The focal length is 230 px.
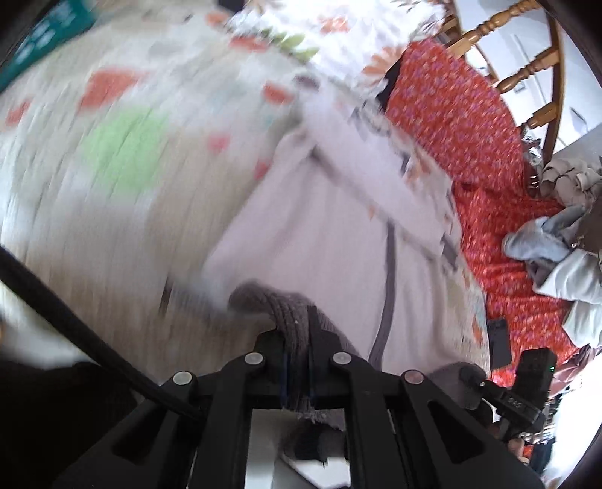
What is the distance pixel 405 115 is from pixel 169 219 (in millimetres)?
732

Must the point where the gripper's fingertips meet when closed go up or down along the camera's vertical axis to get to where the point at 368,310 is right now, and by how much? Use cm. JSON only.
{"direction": "down", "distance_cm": 3.5}

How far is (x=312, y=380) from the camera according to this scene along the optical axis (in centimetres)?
7.2

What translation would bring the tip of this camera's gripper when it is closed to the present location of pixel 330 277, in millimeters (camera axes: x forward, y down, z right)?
(114, -8, 35)

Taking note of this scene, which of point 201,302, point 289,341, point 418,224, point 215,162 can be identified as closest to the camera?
point 289,341

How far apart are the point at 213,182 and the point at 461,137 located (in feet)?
2.658

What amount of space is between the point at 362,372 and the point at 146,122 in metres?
0.270

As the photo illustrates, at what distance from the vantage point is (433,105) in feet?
1.690

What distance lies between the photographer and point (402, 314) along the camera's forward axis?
301 millimetres

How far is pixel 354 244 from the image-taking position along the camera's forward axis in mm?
282

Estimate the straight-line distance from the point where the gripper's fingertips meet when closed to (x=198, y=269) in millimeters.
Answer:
90

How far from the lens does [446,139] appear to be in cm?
60.6

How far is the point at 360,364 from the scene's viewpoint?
0.247 feet

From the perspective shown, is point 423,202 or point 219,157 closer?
point 219,157

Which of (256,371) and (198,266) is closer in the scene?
(256,371)

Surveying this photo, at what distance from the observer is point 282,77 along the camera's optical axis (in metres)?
0.346

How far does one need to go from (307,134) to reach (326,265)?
0.187 metres

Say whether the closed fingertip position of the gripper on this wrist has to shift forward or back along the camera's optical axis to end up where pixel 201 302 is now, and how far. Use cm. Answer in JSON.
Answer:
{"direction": "forward", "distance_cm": 3.4}

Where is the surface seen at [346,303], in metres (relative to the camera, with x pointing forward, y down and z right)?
(0.246, 0.056, 0.053)

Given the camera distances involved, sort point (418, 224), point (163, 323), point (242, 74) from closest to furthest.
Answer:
point (163, 323) < point (242, 74) < point (418, 224)

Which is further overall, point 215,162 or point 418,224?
point 418,224

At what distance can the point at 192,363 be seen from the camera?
0.143 metres

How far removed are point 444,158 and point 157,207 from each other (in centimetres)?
88.5

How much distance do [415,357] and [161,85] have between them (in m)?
0.509

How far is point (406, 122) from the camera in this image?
0.602 meters

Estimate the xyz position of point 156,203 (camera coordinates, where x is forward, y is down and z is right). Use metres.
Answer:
(0.162, -0.040, -0.116)

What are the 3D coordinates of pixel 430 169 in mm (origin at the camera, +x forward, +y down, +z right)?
(607, -259, 419)
